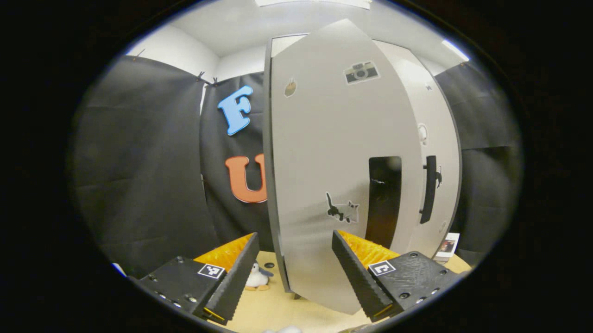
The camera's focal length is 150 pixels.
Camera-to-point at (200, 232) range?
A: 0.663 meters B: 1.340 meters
A

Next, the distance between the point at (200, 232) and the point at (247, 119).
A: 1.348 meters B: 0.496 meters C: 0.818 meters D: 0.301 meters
C

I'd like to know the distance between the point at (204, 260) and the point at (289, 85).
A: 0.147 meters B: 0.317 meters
B

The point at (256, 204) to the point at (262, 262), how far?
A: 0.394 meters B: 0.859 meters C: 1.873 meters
A

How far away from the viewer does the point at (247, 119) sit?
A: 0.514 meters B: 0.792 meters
B

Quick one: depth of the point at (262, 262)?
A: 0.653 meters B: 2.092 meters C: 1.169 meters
A

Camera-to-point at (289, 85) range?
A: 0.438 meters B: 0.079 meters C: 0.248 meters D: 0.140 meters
C

